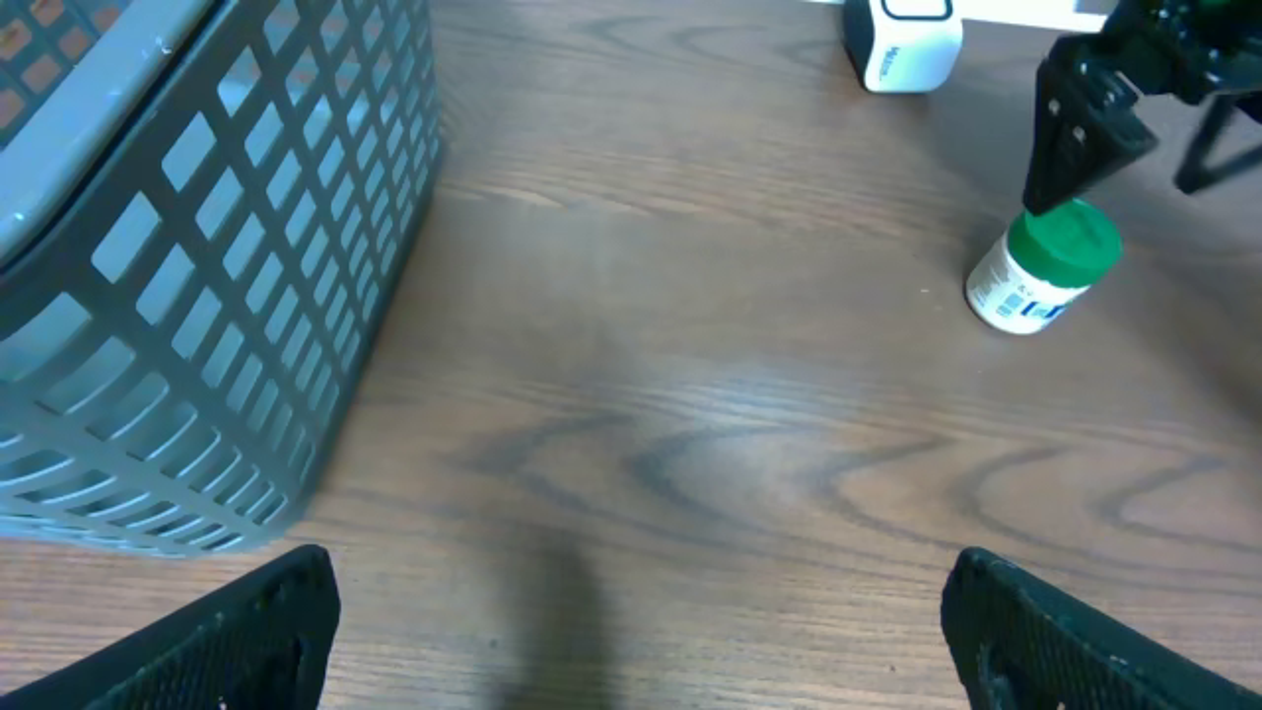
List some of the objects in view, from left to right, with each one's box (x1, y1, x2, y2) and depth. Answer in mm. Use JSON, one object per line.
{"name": "gray plastic basket", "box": [0, 0, 440, 556], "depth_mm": 219}
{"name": "white bottle green lid", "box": [1008, 199, 1122, 288], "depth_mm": 424}

